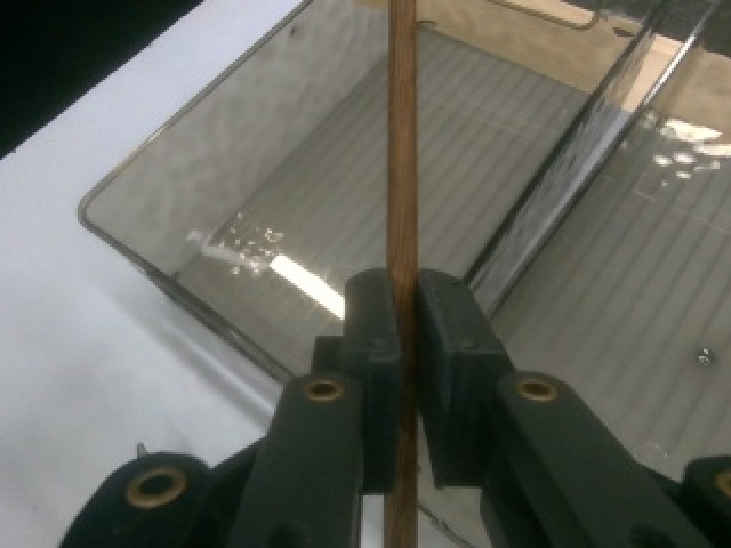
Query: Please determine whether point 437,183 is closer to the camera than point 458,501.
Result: nope
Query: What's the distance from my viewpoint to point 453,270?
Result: 0.256 m
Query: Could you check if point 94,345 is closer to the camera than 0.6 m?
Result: yep
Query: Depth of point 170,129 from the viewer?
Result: 0.225 m
